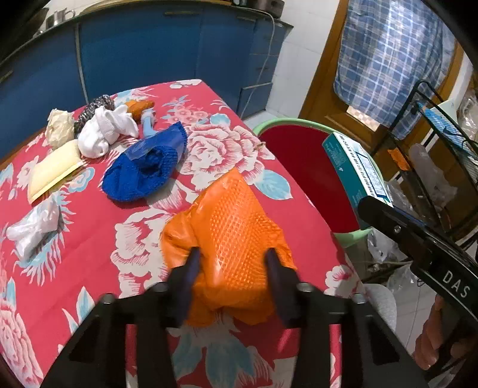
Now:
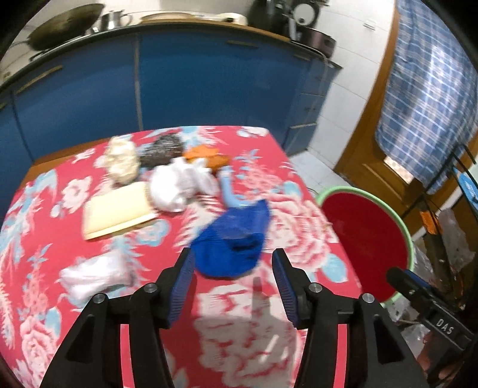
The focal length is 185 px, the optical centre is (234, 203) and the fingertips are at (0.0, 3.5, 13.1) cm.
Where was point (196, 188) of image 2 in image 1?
[116, 130]
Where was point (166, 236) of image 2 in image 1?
[91, 180]
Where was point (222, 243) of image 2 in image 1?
[130, 165]
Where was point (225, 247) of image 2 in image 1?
[133, 169]
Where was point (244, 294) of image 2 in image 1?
[160, 218]
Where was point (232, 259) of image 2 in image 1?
[140, 178]
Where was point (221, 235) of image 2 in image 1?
[130, 158]
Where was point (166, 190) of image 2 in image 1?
[89, 137]
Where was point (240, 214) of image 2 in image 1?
[151, 137]
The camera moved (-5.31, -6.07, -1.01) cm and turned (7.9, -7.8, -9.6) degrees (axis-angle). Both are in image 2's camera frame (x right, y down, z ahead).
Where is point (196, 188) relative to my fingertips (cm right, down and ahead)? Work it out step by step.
In image 1: (116, 130)
Lens distortion: too large to triangulate
Estimated depth ≈ 20.3 cm
Right of the camera = (x - centre x) × depth / focal length = (196 - 234) × 20.3 / 185 = -4.2 cm
Down from the camera = (y - centre y) × depth / focal length = (188 - 203) × 20.3 / 185 = -1.6 cm
Offset = (right, down, depth) - fingertips = (-4.2, -1.6, 20.3) - (0.0, 3.5, 13.1) = (-4.2, -5.1, 7.2) cm
Between the fingers? no
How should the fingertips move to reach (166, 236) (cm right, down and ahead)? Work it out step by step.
In image 1: (91, 180)
Lens distortion: too large to triangulate
Estimated depth ≈ 18.4 cm
Right of the camera ≈ -7.2 cm
Down from the camera ≈ 3.5 cm
Offset = (right, down, depth) - fingertips = (-7.2, 3.5, 18.4) - (0.0, 3.5, 13.1) = (-7.2, 0.0, 5.3) cm
Between the fingers? no
